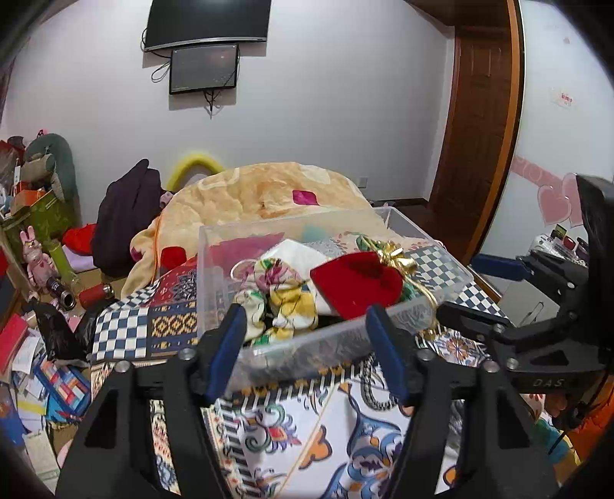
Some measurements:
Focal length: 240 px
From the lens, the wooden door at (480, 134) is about 144.1 centimetres away.
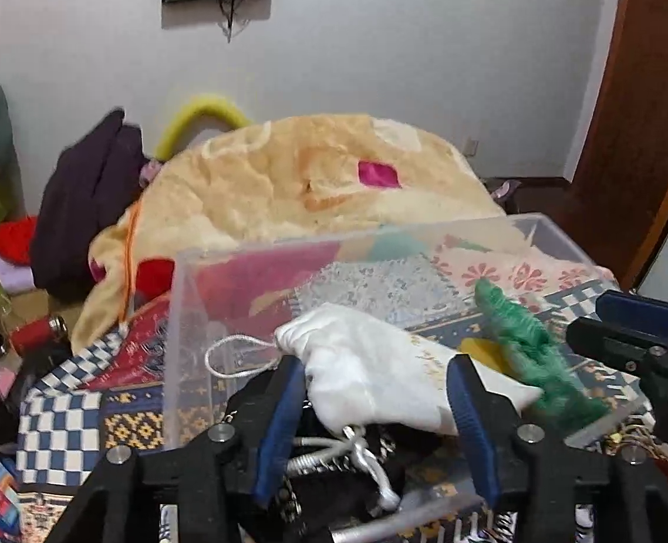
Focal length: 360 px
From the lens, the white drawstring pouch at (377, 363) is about 14.8 centimetres away.
